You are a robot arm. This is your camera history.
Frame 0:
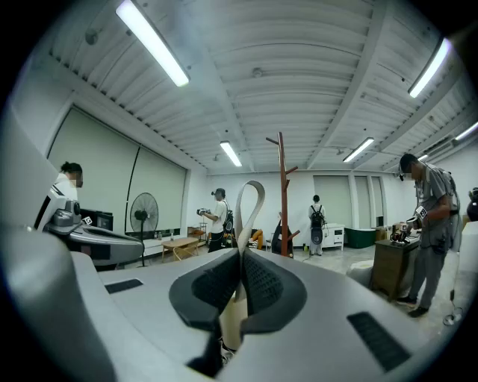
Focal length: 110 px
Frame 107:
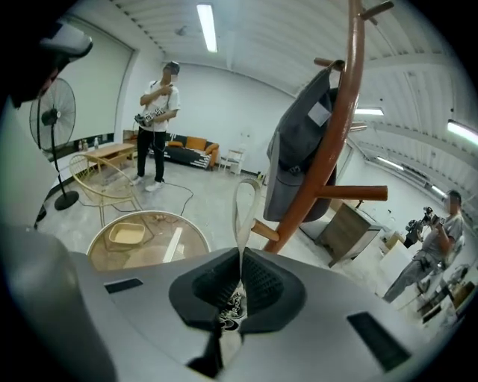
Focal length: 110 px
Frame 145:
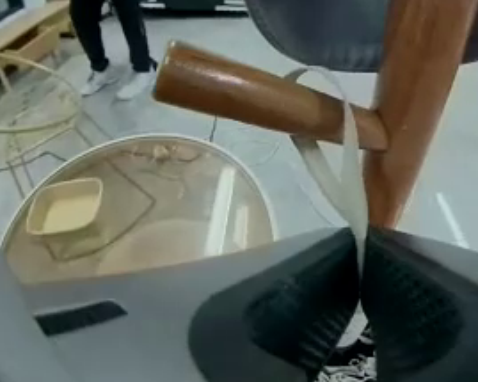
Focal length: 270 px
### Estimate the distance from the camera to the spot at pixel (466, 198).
Approximately 0.96 m

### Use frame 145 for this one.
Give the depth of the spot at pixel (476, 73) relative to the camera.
Approximately 1.59 m

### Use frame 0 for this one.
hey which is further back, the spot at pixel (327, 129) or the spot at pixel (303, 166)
The spot at pixel (303, 166)

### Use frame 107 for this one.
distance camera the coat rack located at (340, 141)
Approximately 0.12 m

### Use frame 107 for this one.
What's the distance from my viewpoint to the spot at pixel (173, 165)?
Approximately 2.93 m

